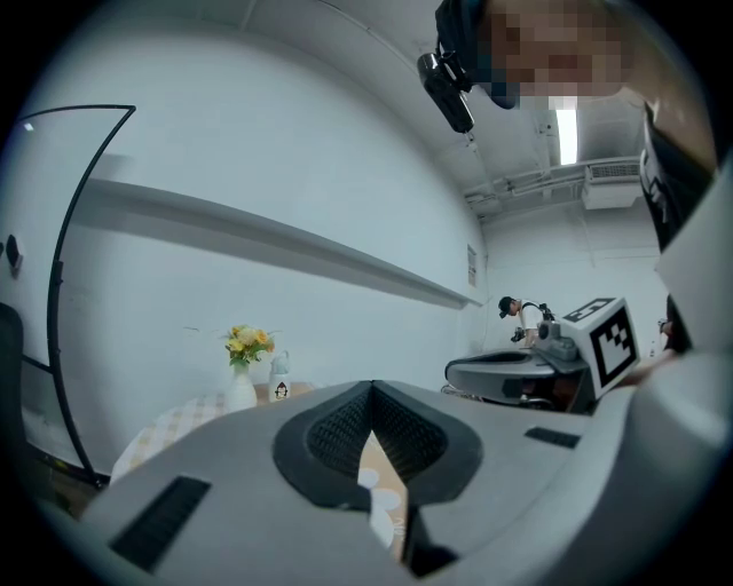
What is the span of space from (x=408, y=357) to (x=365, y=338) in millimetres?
531

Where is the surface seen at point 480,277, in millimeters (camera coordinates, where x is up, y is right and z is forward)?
(265, 1799, 2474)

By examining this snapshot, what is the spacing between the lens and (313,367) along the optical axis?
2.937 ft

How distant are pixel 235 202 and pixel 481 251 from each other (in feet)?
10.859

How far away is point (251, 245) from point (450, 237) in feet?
6.152

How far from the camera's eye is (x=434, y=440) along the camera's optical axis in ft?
0.166

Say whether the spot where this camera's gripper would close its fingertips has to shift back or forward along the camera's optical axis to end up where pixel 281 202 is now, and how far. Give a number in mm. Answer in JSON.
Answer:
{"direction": "forward", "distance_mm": 566}

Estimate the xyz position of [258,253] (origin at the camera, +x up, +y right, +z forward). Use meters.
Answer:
(0.199, -0.535, 0.749)

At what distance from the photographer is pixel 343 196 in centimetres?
89.2

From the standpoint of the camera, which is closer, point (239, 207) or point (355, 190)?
point (239, 207)

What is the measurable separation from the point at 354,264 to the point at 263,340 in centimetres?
76.9

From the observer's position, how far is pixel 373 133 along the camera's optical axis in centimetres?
107.5

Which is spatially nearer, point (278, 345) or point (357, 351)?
point (278, 345)

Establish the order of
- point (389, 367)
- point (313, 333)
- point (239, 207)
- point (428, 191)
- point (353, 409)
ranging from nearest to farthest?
point (353, 409)
point (239, 207)
point (313, 333)
point (389, 367)
point (428, 191)

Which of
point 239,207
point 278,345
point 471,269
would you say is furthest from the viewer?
point 471,269

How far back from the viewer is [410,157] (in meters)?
1.378

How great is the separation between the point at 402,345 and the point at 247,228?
1.333 m

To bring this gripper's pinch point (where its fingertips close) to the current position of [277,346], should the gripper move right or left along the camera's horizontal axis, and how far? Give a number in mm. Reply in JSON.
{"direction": "left", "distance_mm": 458}

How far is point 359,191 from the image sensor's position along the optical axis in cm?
96.5

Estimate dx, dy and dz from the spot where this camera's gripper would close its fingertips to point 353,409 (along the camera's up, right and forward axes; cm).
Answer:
(-0.6, -1.6, -3.0)

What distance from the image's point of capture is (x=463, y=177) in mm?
1983

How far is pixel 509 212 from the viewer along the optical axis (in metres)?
2.504

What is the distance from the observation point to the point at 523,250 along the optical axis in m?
2.307

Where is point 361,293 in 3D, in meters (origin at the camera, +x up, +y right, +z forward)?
(0.003, -0.044, 1.142)

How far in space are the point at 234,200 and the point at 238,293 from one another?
40.6cm

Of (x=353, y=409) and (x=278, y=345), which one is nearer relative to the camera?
(x=353, y=409)

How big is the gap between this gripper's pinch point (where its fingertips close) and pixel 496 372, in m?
0.099
